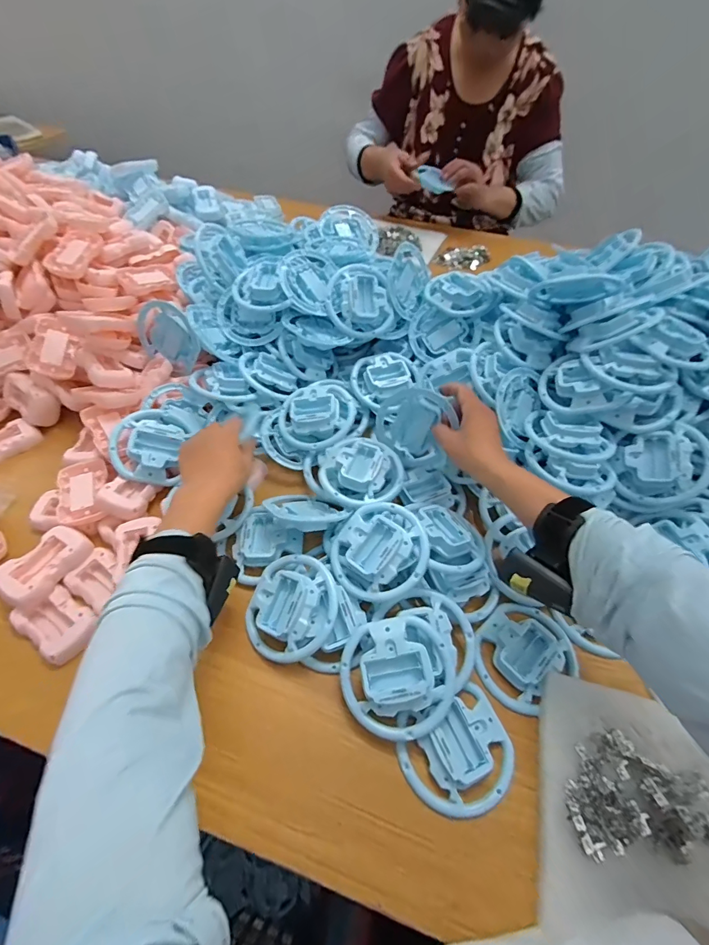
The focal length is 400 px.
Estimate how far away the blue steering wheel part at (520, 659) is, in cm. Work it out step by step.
Opposite edges: (503, 602), (576, 677)
True size ≈ 10.7 cm
Size in pixels = sqrt((576 - 503)^2 + (677 - 602)^2) = 105 px
Distance = focal length * true size / size in pixels = 400 * 10.7 / 105 = 40.8 cm
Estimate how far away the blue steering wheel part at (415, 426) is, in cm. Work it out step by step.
Opposite edges: (416, 384), (416, 467)
True size ≈ 10.9 cm
Size in pixels = 467 - 384 = 83 px
Distance = focal length * true size / size in pixels = 400 * 10.9 / 83 = 52.5 cm
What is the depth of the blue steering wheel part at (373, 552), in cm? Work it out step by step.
Opposite edges: (329, 552), (430, 552)
True size ≈ 10.7 cm
Size in pixels = 430 - 329 = 101 px
Distance = focal length * true size / size in pixels = 400 * 10.7 / 101 = 42.4 cm
